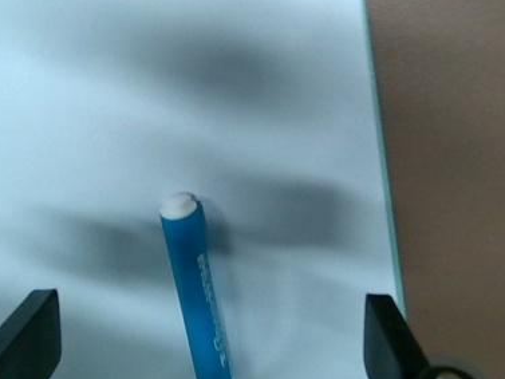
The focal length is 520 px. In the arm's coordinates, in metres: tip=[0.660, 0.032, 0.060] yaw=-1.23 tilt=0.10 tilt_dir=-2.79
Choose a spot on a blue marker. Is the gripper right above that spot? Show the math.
Blue marker: pixel (184, 222)
Where the gripper would land: (224, 228)
Offset right in the picture ≈ -0.015 m
Offset up in the picture ≈ 0.008 m
Picture right, in the arm's axes = (cos(yaw), sin(yaw)) = (cos(-1.23), sin(-1.23)) = (0.334, -0.942)
Picture up, in the arm's axes = (-sin(yaw), cos(yaw)) = (0.942, 0.334)
Move = offset right · picture right + offset up · picture up = -0.015 · (0.334, -0.942) + 0.008 · (0.942, 0.334) = (0.003, 0.017) m
Goal = tip + move = (0.660, 0.032) + (0.003, 0.017) = (0.663, 0.049) m
Length of the move = √(0.003² + 0.017²) = 0.017 m
Lined up (within 0.02 m)? 0.017 < 0.02, so yes
